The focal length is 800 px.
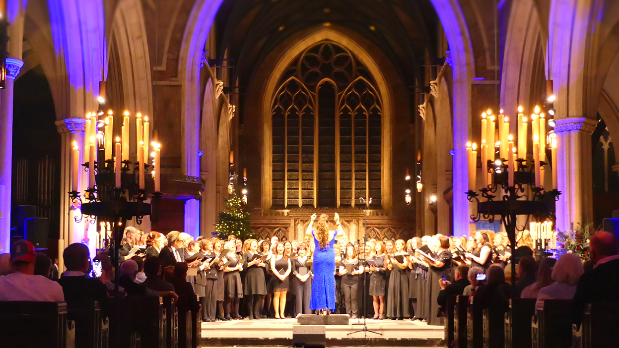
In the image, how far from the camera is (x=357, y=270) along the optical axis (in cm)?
1525

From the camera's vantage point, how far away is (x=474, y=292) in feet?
26.1

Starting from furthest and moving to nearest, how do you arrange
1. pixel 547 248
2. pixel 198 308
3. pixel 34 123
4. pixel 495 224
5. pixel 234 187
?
pixel 234 187
pixel 34 123
pixel 495 224
pixel 547 248
pixel 198 308

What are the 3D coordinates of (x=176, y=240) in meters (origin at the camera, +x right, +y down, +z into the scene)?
(-2.25, 1.12, 13.65)

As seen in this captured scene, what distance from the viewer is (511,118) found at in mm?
17762

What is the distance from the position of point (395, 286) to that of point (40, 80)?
38.7 ft

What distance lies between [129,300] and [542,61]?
42.4 feet

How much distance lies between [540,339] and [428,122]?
2078 cm

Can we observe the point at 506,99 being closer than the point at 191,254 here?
No

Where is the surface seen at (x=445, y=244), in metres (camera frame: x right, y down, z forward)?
(2.23, 1.16, 13.22)

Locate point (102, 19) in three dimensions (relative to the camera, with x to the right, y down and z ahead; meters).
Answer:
(-3.98, -2.96, 15.53)

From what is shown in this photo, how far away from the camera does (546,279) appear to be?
6.47 metres

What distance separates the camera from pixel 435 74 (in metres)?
25.9

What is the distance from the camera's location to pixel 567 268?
5.98m

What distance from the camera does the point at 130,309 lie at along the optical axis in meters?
6.82

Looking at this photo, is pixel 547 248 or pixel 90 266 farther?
pixel 547 248

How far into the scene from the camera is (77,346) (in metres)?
5.80

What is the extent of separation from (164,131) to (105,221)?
1054cm

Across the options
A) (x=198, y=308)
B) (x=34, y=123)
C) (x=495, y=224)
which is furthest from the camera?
(x=34, y=123)

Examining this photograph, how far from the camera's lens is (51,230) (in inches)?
896

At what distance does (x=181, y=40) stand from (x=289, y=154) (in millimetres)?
13257

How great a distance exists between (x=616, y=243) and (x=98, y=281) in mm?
3687
